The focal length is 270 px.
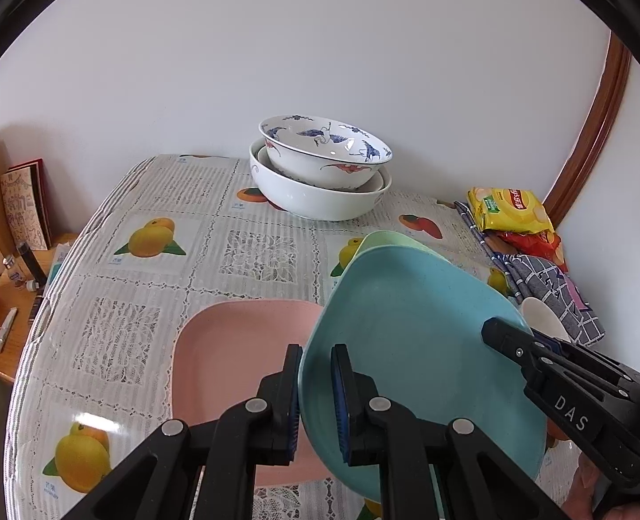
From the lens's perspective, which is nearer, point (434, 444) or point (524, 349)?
point (434, 444)

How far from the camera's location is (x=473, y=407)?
0.12 metres

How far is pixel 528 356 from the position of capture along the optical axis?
114 mm

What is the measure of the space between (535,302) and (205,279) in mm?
397

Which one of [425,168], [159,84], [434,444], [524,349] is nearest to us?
[434,444]

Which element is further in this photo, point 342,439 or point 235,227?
point 235,227

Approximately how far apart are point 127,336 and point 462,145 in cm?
61.7

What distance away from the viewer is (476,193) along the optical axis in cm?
47.6

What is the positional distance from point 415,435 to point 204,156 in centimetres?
48.9

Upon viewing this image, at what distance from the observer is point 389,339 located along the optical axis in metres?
0.14

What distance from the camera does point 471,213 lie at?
49.0 centimetres

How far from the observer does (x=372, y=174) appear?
1.076ft

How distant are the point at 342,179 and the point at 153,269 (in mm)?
229

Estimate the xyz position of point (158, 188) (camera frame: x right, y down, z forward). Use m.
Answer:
(-0.232, -0.108, 0.337)

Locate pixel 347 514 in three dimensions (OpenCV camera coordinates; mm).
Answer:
(21, 179, 129)

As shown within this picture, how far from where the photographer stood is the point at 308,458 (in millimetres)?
151

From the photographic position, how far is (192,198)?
13.24 inches

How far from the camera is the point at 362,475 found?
8.0 cm

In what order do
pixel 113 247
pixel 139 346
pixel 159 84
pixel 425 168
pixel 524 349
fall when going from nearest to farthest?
pixel 524 349 → pixel 139 346 → pixel 113 247 → pixel 159 84 → pixel 425 168

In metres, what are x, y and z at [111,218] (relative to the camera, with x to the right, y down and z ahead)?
(-0.266, -0.060, 0.274)

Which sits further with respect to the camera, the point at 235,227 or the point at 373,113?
the point at 373,113

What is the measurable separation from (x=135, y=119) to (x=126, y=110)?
1.17 inches

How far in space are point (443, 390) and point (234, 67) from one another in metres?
0.48
